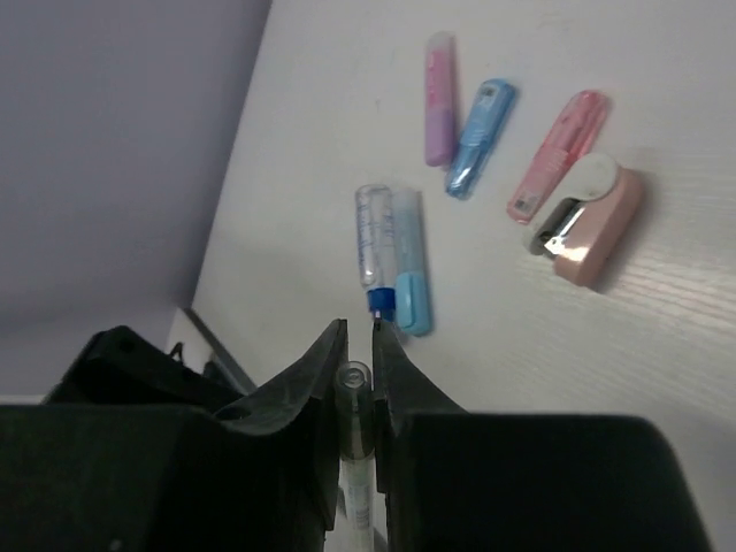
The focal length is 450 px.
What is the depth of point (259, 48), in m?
0.716
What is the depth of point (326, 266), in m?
0.457
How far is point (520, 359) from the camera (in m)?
0.272
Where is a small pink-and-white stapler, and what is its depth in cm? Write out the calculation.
Position in the image: (579, 224)
Opposite edges: (554, 266), (615, 160)
Apparent size = √((615 - 554)² + (266 - 160)²) = 122 px
Physical size ≈ 6.0 cm
Distance = focal length · physical size / apparent size = 450 · 6.0 / 122 = 22.1 cm
